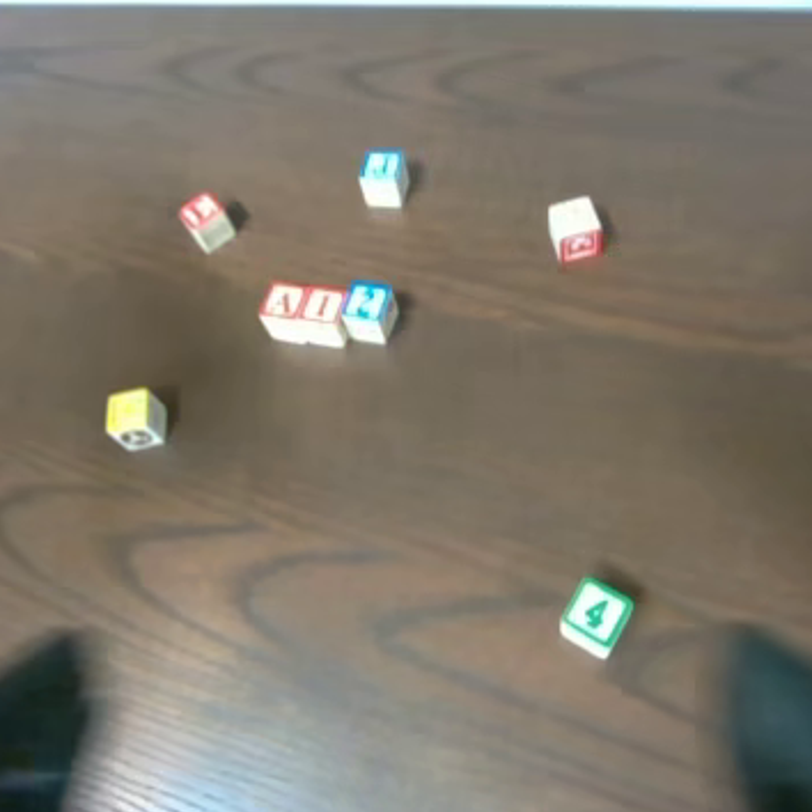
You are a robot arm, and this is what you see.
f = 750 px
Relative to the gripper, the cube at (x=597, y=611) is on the right.
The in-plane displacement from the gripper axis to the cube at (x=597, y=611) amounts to 10.7 centimetres right and 19.2 centimetres down.
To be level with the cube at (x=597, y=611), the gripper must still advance 24.6 centimetres.
